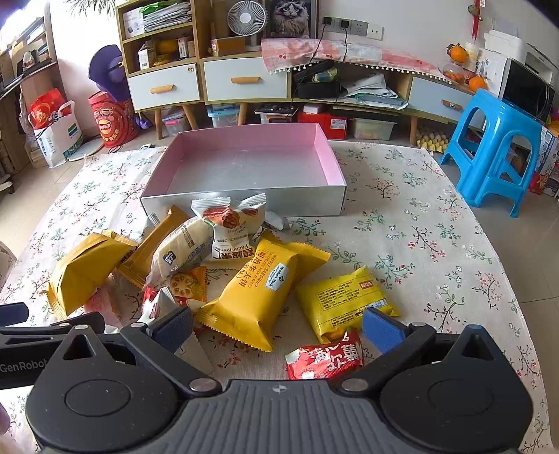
Q: What's the distance from my viewpoint to the large yellow pack at (80, 269)?
A: Looks like 20.1 centimetres.
Q: Which one is farther, camera-wise: the red packet at (324, 356) or the white pecan packet at (234, 223)?
A: The white pecan packet is more distant.
Q: i need the depth for the yellow waffle sandwich pack at (262, 290)
A: The camera is 20.6 centimetres from the yellow waffle sandwich pack at (262, 290).
Q: depth from camera for the small yellow packet at (345, 300)
A: Maybe 22.2 centimetres.
Q: How much distance separates the camera from the empty pink-lined box at (244, 167)?
A: Maybe 39.7 centimetres.
